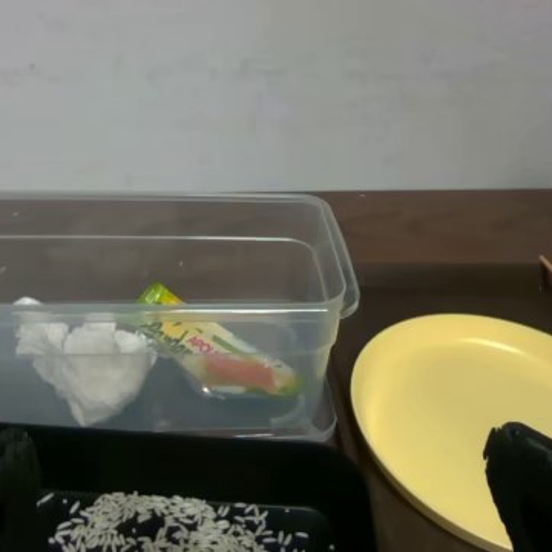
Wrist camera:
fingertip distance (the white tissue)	18.3 cm.
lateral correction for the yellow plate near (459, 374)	Right by 13.9 cm.
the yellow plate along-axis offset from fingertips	20.9 cm.
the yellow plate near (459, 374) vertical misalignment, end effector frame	Down by 14.1 cm.
